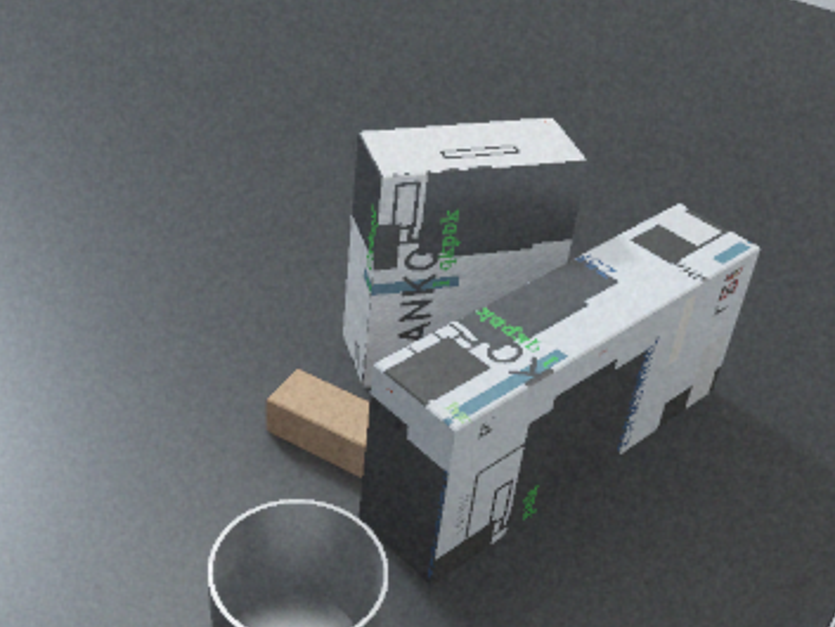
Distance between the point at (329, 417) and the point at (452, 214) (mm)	102
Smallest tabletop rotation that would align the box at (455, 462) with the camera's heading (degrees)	43
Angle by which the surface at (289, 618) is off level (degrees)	0
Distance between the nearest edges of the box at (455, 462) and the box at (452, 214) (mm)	18
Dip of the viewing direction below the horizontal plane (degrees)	38
